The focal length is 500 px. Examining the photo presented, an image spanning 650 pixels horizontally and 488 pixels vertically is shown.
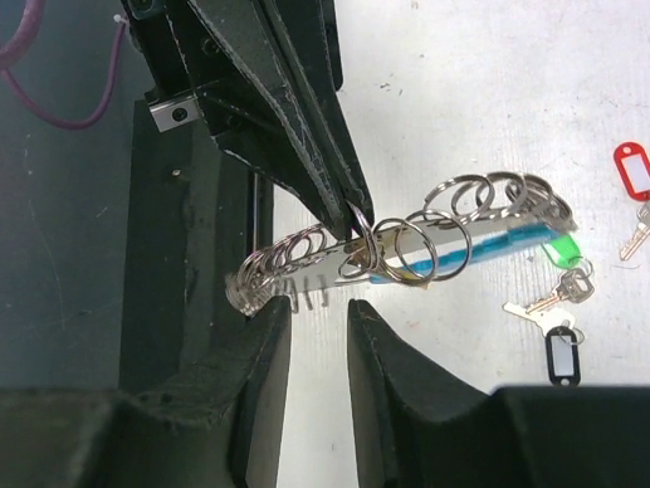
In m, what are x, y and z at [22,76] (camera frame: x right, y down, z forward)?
(-0.360, -0.200, 0.586)

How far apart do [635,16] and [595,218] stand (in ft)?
0.57

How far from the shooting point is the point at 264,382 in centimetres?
8.7

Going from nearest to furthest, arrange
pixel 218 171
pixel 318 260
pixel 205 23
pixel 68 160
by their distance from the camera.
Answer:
pixel 205 23
pixel 318 260
pixel 218 171
pixel 68 160

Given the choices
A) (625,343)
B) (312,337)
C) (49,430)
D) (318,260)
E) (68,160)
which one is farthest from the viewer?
(68,160)

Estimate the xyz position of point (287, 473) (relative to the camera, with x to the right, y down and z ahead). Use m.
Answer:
(-0.032, 0.196, 0.420)

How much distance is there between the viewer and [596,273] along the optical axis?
14.94 inches

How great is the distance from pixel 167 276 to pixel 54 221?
0.16m

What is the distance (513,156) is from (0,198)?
0.55 m

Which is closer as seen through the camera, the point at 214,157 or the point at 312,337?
the point at 312,337

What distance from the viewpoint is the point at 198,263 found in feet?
1.57

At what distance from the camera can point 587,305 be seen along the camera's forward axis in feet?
1.24

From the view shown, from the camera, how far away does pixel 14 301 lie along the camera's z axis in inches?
20.96

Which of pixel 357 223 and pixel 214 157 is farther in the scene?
pixel 214 157

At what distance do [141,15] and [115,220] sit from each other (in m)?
0.39

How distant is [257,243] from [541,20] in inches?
12.58

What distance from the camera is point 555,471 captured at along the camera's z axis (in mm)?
30

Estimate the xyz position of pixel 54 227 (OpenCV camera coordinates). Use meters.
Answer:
(-0.292, -0.018, 0.534)

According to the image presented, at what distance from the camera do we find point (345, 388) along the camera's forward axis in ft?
1.37

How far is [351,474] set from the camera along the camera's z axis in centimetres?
40.4

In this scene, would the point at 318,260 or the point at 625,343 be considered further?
the point at 625,343

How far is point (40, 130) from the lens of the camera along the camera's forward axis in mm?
564

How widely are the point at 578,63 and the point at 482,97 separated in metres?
0.08
